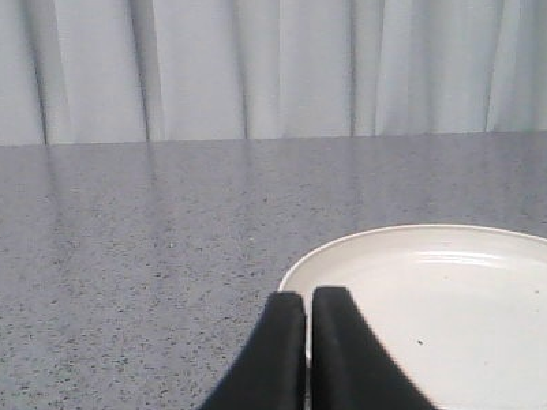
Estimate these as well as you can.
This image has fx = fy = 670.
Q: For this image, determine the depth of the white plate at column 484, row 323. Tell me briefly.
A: Looks like 37.3cm.
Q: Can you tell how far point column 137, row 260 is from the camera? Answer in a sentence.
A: It's 50.3cm away.
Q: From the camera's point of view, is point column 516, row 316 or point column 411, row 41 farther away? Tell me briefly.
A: Farther: point column 411, row 41
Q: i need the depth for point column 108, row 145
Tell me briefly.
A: About 81.6cm.
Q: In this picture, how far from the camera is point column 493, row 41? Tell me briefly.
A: Somewhere near 75.9cm.
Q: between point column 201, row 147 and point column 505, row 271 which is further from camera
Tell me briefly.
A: Farther: point column 201, row 147
